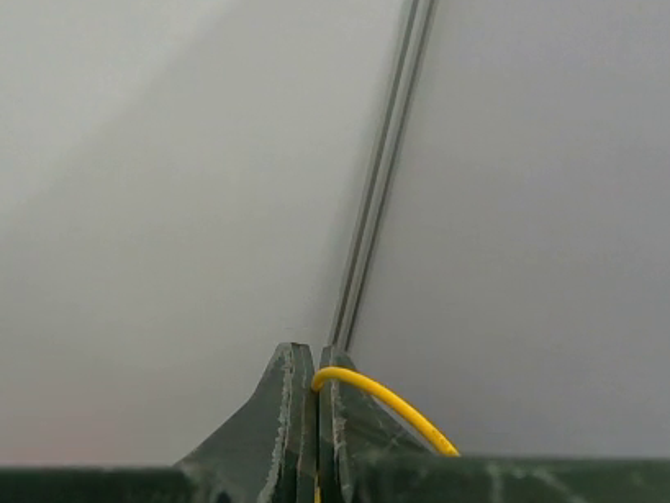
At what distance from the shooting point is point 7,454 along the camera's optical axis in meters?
0.699

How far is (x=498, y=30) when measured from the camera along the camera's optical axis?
2.561 ft

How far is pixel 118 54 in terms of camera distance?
598 millimetres

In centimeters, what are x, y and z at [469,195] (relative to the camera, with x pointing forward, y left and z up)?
(84.4, -17.5, 7.2)

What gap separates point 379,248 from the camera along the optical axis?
96.8 centimetres

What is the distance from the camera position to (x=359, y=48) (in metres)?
0.811

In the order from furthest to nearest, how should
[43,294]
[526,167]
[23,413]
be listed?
[526,167] → [23,413] → [43,294]

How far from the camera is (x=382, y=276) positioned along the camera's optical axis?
97.5 centimetres

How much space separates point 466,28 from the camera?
2.657 feet

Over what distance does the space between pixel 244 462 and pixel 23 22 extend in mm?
557

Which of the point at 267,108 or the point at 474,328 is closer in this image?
the point at 267,108

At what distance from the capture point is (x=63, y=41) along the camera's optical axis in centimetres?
55.9

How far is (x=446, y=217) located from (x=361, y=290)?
0.198 metres

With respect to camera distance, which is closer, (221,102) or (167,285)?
(221,102)

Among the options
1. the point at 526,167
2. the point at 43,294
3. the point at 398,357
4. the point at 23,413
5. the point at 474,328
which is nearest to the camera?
the point at 43,294

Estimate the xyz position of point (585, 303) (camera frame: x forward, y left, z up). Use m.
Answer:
(0.756, -0.295, -0.062)

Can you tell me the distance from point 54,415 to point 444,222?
1.785 feet

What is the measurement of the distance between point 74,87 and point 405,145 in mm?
461

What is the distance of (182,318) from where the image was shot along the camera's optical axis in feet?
2.619

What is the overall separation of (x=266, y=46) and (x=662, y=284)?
0.501m

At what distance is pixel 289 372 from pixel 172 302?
682 mm

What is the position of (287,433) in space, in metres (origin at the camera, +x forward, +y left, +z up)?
(0.089, 0.007, -0.026)
